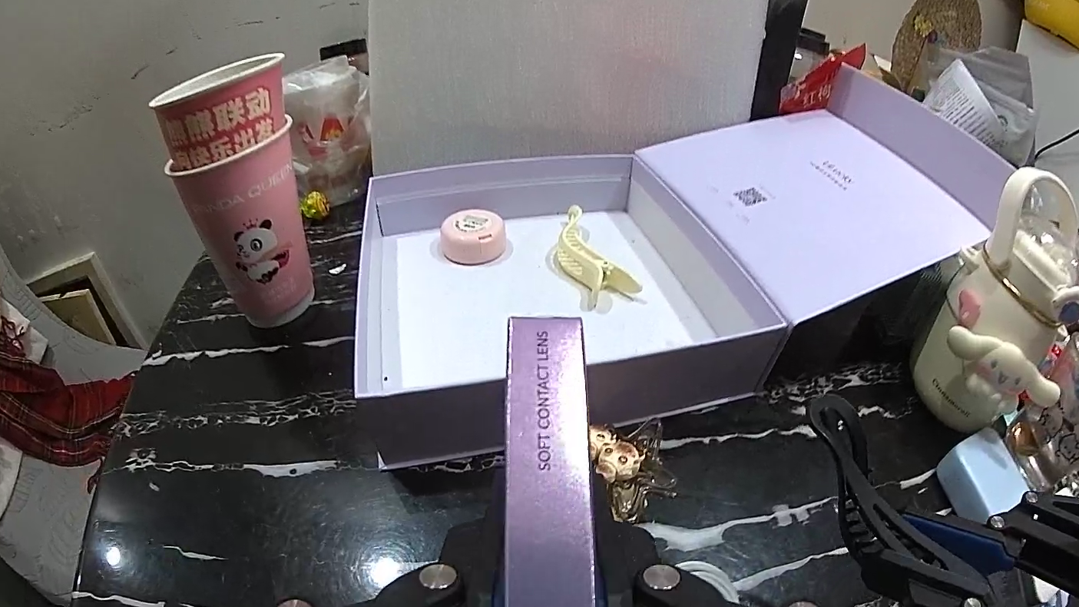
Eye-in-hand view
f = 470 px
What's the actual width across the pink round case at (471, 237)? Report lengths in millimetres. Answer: 50 mm
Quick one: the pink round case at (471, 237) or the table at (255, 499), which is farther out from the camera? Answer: The pink round case
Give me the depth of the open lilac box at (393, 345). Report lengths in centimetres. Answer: 28.3 cm
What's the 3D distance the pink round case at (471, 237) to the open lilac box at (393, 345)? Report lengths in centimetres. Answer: 10.0 cm
